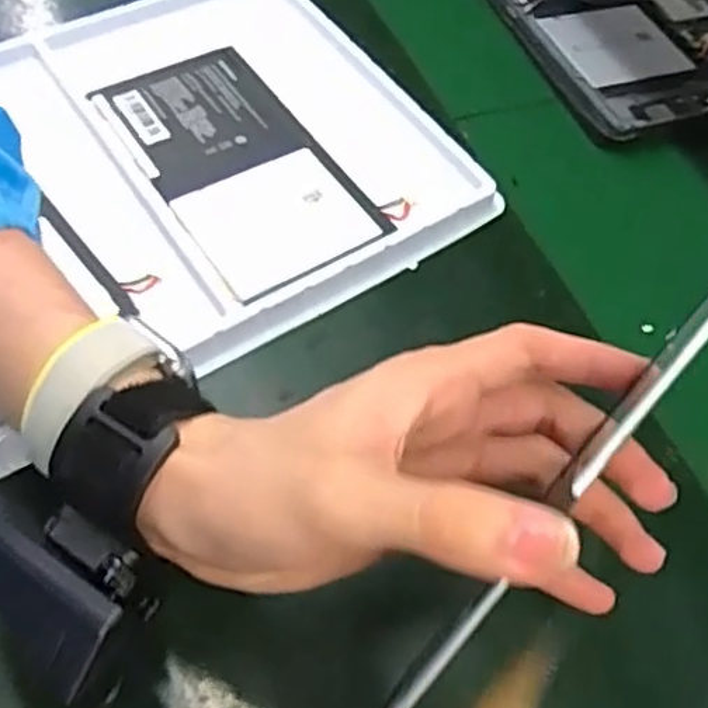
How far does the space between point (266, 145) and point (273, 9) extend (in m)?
0.141

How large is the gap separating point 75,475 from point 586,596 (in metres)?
0.173

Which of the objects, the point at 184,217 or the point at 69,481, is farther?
the point at 184,217

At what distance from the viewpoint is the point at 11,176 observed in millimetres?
347

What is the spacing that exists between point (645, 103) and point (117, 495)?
1.343 ft

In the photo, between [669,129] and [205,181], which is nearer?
[205,181]

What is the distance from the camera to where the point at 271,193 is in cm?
43.8

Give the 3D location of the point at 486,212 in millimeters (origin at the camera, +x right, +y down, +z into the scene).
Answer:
(71, -76, 447)

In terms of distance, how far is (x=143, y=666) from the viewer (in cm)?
31.8

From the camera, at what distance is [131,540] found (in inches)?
10.59

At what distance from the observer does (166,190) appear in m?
0.434

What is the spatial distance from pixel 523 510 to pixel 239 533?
80mm

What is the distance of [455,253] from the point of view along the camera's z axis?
1.437 feet

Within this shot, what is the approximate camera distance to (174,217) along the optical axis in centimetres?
42.6

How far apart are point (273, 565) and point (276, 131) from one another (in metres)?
0.282

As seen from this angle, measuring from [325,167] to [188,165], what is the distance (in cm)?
7.2

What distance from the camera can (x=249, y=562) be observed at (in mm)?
253

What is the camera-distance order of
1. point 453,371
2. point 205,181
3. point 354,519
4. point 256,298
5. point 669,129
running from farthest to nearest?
point 669,129 > point 205,181 > point 256,298 > point 453,371 > point 354,519

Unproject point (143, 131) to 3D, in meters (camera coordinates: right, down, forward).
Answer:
(-0.115, -0.122, 0.455)

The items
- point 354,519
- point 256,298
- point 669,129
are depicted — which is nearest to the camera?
point 354,519

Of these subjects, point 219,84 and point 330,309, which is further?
point 219,84

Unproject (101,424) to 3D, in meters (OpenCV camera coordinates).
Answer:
(-0.076, 0.020, 0.263)

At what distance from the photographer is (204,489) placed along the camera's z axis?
25.0 centimetres
